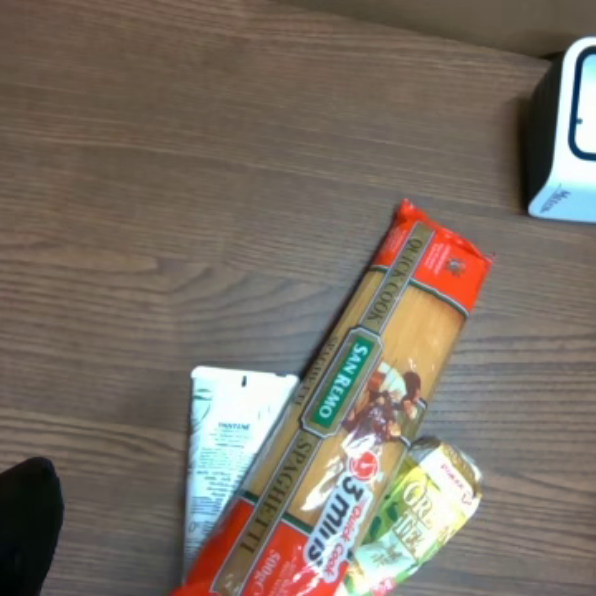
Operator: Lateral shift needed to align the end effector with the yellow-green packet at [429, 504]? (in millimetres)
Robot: It comes to 60 millimetres to the right.
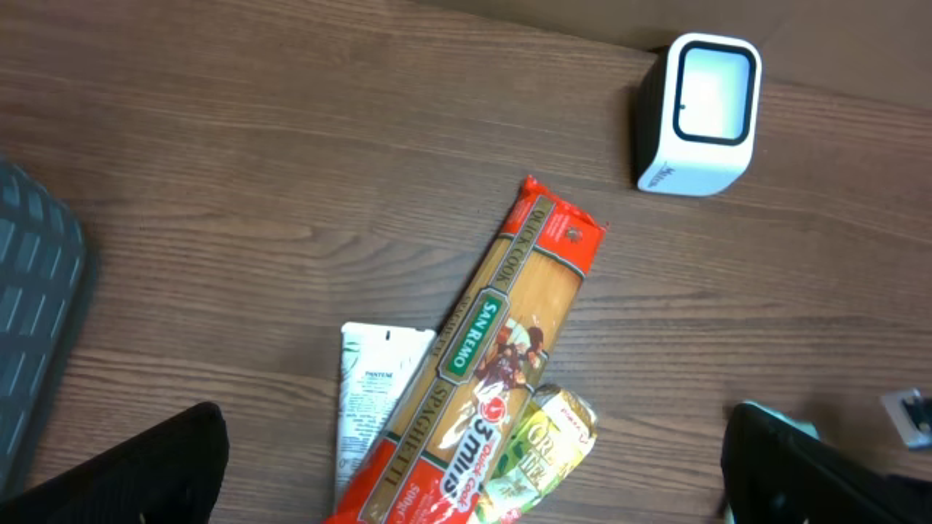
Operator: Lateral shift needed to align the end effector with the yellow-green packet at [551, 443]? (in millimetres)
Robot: It comes to 60 millimetres to the right.
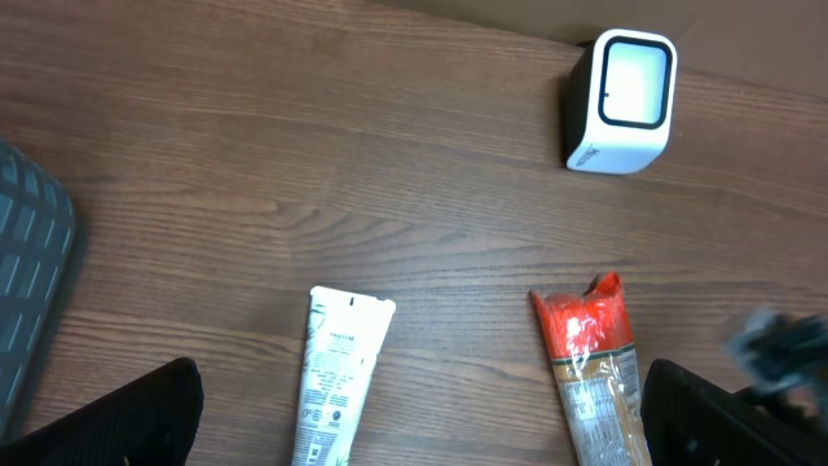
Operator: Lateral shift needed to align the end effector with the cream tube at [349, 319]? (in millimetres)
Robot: It comes to 59 millimetres to the left.
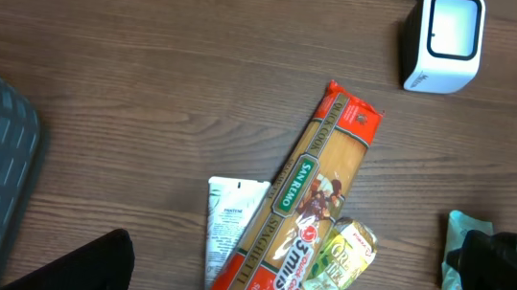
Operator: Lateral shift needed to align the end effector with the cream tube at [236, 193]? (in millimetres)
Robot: It comes to 66 millimetres to the left.
